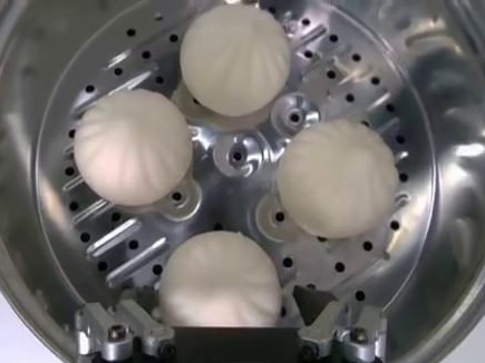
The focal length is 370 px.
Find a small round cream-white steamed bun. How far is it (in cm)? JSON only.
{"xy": [133, 136], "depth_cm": 21.5}
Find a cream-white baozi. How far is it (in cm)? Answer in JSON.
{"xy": [336, 179], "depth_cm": 21.4}
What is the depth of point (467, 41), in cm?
20.2
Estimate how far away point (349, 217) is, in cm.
21.9
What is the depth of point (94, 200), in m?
0.25
